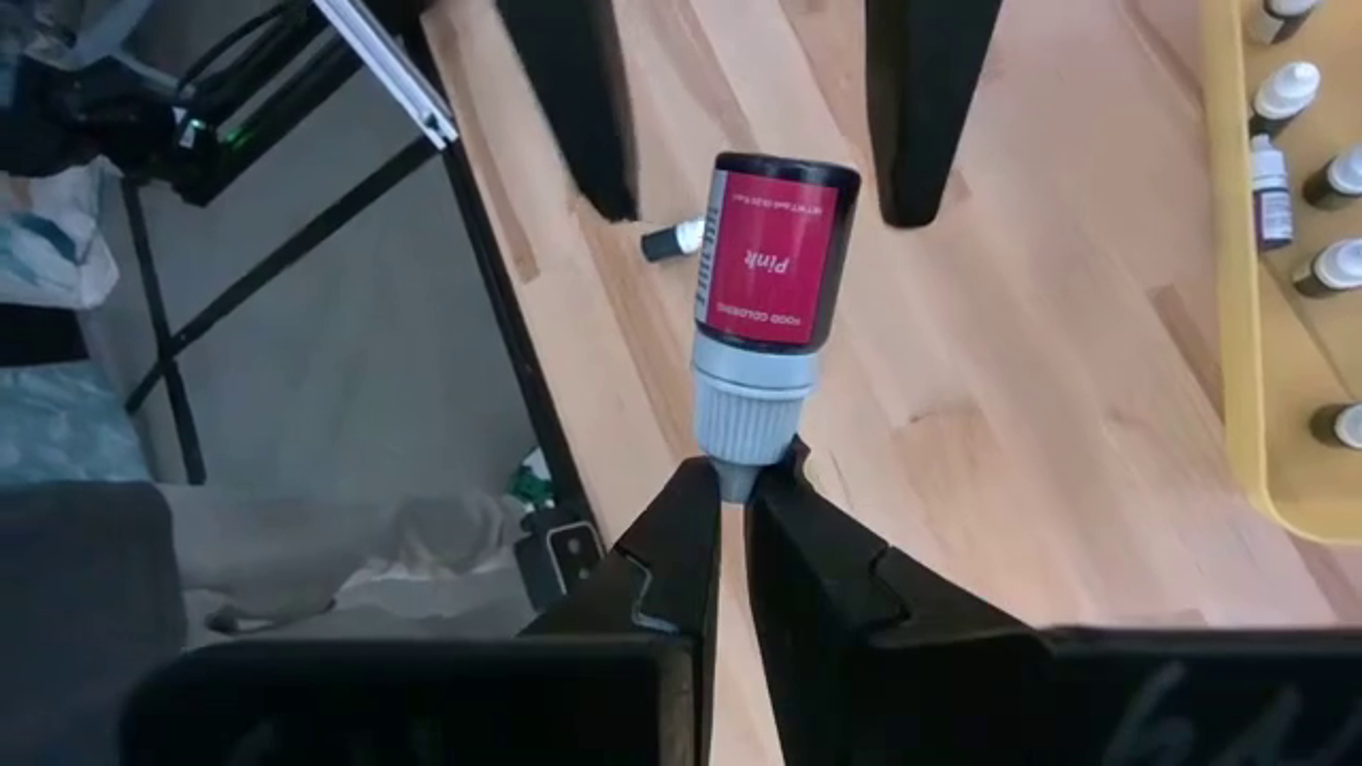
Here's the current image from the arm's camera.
What is the depth value of the cap seen at (1288, 92)? about 0.267 m
will need to grip the red-labelled vial seen at (782, 201), how wide is it about 0.016 m
How far is the small vial seen at (1273, 220) from me, looking through this camera? about 0.282 m
